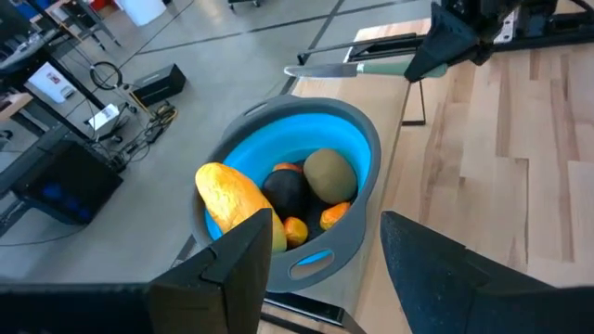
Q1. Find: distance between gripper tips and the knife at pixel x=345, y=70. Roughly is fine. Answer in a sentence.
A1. Measured at the fingertips, my distance to the knife at pixel x=345, y=70 is 34 cm.

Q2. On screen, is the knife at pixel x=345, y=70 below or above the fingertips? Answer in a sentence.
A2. The knife at pixel x=345, y=70 appears above the fingertips in the image.

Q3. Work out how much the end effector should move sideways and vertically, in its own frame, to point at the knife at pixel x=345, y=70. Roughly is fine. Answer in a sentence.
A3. To line the gripper up with the knife at pixel x=345, y=70 in its own frame, it should move 5 cm right and 4 cm up.

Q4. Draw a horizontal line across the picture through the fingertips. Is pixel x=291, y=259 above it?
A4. No.

